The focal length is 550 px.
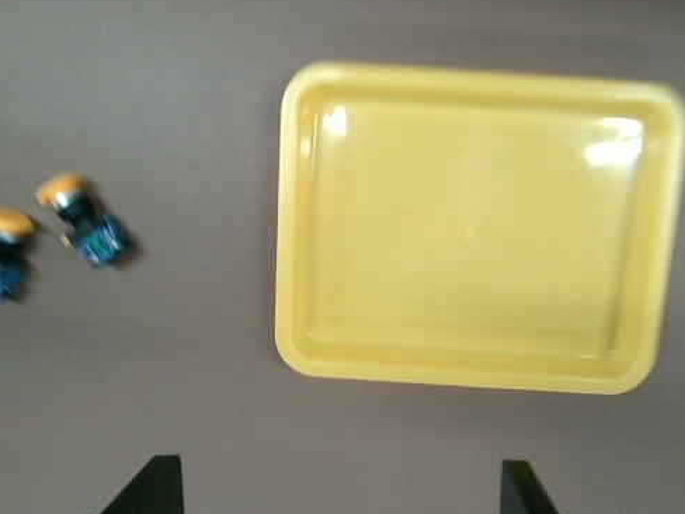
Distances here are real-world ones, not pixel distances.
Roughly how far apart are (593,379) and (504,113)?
249 millimetres

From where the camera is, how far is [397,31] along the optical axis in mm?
465

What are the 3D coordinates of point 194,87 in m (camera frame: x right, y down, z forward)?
(-0.128, -0.147, 0.488)

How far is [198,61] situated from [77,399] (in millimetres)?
338

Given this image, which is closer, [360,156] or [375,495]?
[360,156]

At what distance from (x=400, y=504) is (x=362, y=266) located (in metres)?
0.238

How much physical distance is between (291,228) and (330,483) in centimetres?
25.2

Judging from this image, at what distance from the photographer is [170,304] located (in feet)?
1.691

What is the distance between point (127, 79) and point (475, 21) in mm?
306

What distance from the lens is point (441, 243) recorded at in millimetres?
483

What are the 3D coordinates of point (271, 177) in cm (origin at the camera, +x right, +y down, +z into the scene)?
(-6.2, -7.0, 49.1)

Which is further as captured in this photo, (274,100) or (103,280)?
(103,280)

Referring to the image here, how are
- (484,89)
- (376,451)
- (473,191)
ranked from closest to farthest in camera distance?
(484,89)
(473,191)
(376,451)

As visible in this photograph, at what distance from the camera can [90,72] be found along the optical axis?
49.5 cm

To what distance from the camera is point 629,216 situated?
46.3 cm

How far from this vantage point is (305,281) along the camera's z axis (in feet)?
1.629

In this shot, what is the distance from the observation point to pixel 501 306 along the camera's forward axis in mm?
485

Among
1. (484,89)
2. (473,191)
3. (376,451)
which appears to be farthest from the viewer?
(376,451)

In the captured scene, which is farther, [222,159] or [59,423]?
[59,423]

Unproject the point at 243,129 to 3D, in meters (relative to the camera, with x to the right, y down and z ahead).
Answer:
(-0.086, -0.111, 0.488)

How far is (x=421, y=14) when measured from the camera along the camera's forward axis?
0.461 meters

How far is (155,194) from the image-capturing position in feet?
1.653

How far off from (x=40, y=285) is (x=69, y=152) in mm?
128
